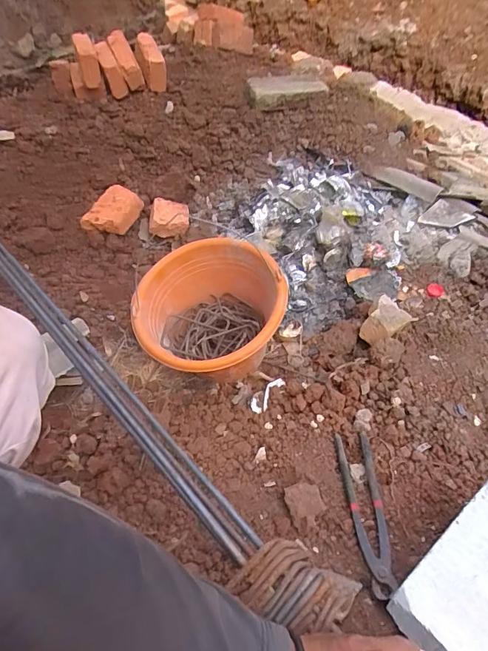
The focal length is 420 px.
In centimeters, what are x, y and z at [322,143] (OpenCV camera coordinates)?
(20.1, -46.5, 107.1)

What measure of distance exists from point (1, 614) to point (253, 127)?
3.657 ft

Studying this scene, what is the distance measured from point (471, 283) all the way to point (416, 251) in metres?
0.14

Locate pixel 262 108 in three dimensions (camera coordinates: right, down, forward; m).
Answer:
(0.048, -0.553, 1.068)

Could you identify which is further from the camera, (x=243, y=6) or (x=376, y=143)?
(x=243, y=6)

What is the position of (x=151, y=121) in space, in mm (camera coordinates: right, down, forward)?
(-221, -486, 1000)

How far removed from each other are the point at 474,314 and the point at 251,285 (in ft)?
1.40

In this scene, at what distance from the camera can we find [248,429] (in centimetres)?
69.1

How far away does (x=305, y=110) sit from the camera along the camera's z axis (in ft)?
3.60

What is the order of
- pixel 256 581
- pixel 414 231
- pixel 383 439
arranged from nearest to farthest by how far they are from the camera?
pixel 256 581 → pixel 383 439 → pixel 414 231

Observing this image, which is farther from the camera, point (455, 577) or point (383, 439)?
point (383, 439)

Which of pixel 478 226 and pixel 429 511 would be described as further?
pixel 478 226

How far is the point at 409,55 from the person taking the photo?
1.48 m

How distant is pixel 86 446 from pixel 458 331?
669 mm

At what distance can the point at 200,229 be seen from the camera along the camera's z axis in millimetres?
910

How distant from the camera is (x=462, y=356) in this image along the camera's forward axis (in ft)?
2.40

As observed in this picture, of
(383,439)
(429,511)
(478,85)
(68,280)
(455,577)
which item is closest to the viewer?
(455,577)

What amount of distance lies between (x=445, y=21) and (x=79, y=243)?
150.2cm

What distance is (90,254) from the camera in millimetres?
898

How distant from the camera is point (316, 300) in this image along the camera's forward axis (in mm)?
873

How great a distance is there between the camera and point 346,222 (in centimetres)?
91.7

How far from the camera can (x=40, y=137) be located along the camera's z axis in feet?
3.05

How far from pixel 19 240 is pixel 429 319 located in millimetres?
838
